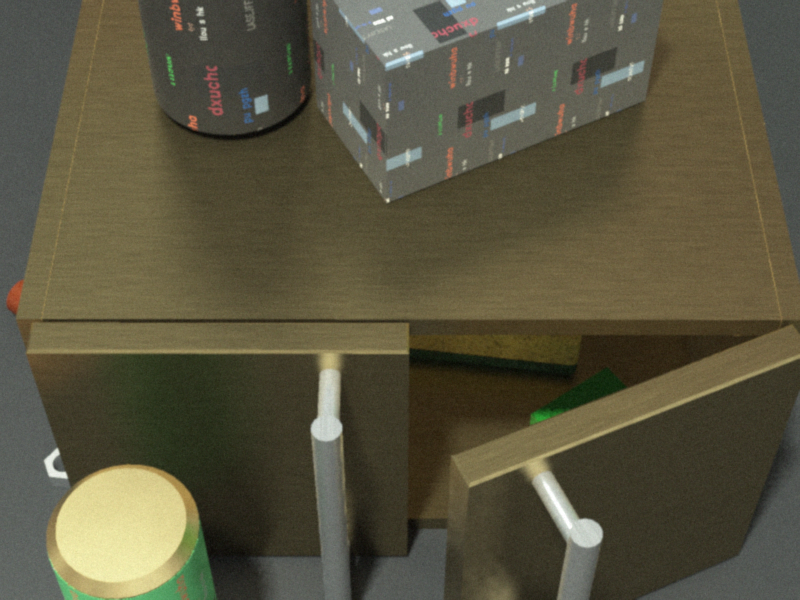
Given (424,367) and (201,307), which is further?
(424,367)

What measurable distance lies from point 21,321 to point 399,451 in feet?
0.51

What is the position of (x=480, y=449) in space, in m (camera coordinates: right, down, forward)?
(0.028, 0.051, 0.501)

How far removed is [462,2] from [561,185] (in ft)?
0.28

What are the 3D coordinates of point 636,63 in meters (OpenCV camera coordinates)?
(0.095, -0.095, 0.586)

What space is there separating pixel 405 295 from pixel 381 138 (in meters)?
0.06

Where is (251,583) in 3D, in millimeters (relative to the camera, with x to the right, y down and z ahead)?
(-65, 124, 640)

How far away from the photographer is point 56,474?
0.67m

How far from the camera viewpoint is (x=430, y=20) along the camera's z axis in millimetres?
530

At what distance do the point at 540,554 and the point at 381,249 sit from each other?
0.13 m

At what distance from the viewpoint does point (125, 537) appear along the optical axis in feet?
1.65

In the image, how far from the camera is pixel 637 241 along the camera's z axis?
0.56 m

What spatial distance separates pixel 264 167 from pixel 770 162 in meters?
0.20

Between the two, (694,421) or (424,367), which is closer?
(694,421)

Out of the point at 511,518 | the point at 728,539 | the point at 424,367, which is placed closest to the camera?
the point at 511,518

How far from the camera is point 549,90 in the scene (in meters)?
0.57

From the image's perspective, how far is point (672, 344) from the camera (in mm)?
710

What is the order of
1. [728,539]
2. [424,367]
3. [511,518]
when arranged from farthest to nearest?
[424,367] → [728,539] → [511,518]

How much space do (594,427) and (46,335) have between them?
0.657 feet

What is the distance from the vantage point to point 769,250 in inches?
21.91

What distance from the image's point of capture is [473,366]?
0.70m

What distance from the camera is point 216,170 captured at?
0.58 metres

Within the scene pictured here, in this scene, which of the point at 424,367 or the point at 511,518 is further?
the point at 424,367
